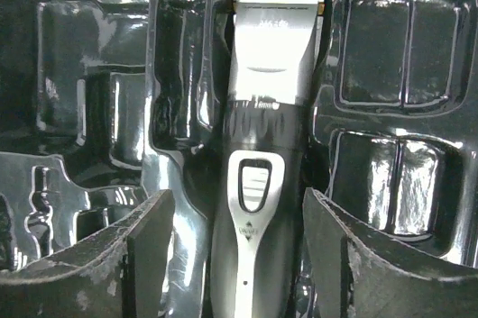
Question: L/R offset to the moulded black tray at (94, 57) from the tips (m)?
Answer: 0.084 m to the left

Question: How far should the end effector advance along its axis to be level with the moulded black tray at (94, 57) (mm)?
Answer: 93 mm

